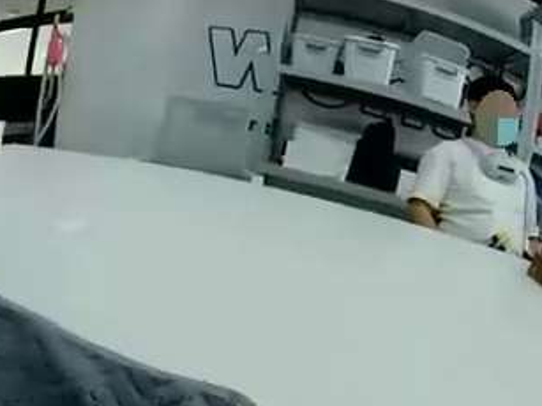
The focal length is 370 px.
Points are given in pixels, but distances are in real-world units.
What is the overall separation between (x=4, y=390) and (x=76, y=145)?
9.005 ft

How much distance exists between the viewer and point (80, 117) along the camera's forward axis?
245.7 cm

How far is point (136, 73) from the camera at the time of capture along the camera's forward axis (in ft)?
7.938

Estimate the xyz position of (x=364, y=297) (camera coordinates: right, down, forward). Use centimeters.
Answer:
(9.8, 9.5, 37.1)

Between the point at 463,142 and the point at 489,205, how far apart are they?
0.866ft

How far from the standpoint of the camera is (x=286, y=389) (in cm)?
20.0

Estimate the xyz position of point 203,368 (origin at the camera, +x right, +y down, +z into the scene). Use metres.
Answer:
(-0.038, 0.097, 0.202)

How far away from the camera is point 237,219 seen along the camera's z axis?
573 mm

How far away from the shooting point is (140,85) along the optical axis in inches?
95.85

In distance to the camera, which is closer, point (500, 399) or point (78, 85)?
point (500, 399)

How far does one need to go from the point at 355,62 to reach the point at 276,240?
165.5cm

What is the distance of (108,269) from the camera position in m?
0.304

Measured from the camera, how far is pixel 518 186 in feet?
3.723

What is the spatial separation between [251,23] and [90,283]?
8.520ft

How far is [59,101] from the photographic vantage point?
2.426 meters

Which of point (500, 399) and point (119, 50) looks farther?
point (119, 50)

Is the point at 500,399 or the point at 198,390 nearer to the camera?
the point at 198,390

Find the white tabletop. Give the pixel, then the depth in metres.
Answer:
(380, 329), 0.306 metres
